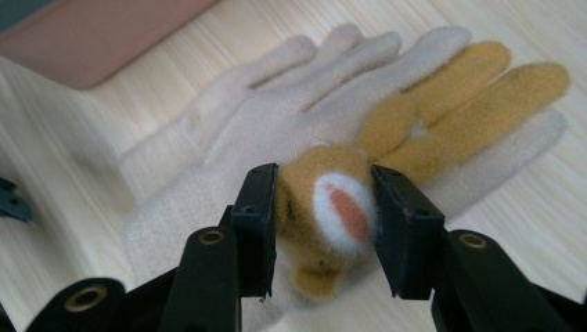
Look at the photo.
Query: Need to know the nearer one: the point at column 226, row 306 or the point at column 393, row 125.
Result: the point at column 226, row 306
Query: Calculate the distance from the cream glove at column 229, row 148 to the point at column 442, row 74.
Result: around 7.6 centimeters
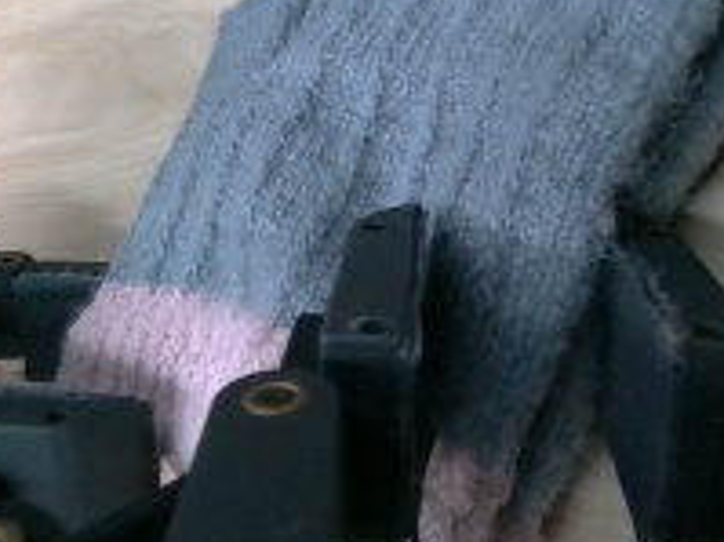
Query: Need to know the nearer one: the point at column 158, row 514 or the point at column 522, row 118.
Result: the point at column 158, row 514
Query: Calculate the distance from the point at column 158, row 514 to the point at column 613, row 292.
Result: around 4.9 centimeters
